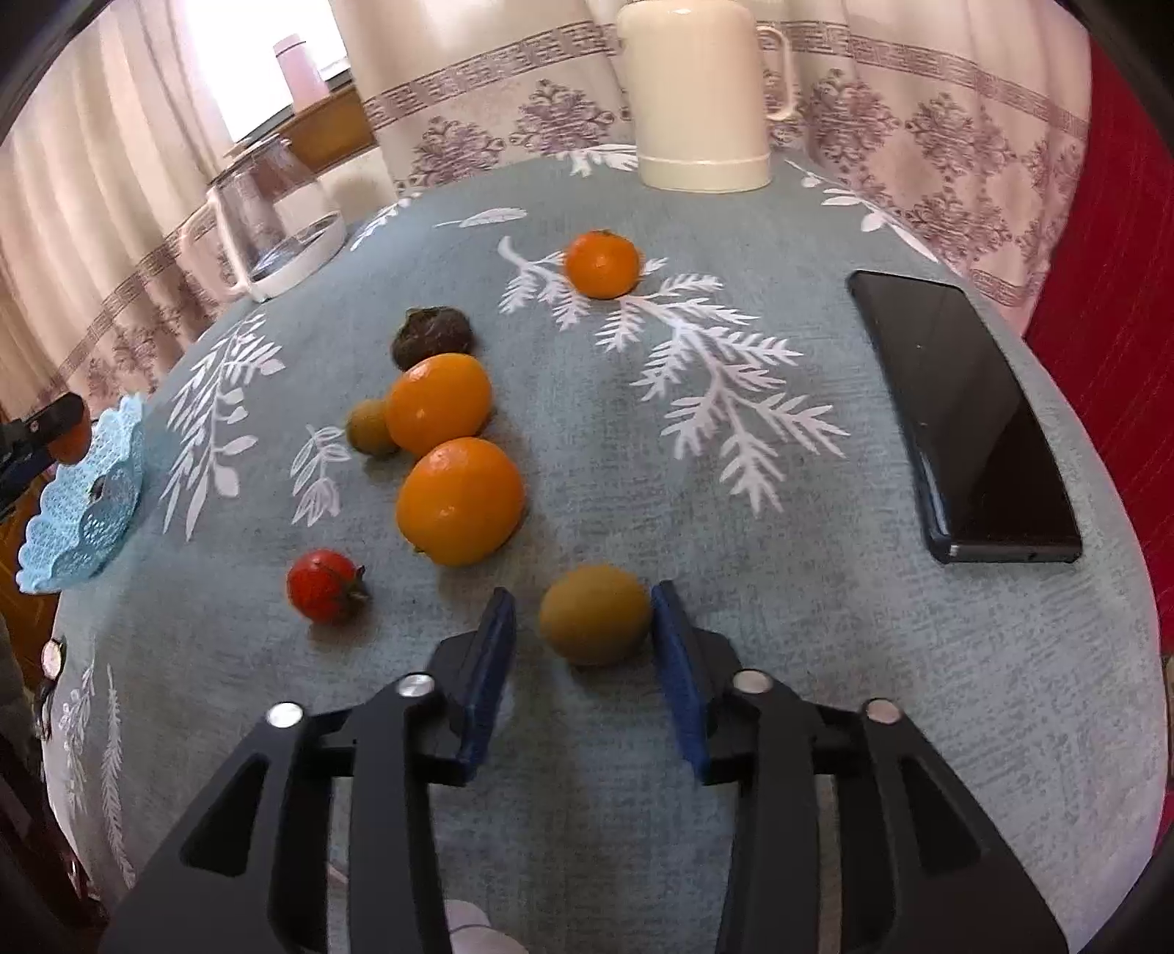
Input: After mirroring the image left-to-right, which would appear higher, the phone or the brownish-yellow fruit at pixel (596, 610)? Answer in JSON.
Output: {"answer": "the phone"}
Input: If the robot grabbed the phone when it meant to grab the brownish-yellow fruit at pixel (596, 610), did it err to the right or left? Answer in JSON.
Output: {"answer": "right"}
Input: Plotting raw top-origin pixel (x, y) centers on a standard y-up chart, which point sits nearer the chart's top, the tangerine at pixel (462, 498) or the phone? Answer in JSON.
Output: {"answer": "the tangerine"}
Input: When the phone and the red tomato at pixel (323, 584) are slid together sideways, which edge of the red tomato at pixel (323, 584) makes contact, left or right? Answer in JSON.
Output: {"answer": "right"}
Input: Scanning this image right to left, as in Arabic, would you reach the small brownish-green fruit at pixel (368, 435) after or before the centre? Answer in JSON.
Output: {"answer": "after"}
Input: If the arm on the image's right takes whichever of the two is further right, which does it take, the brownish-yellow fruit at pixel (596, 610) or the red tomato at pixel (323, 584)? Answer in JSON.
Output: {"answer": "the brownish-yellow fruit"}
